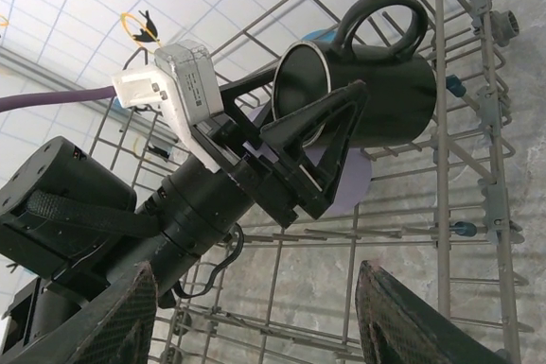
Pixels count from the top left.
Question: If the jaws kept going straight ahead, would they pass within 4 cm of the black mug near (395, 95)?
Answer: No.

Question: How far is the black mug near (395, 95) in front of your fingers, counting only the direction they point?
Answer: 6.9 in.

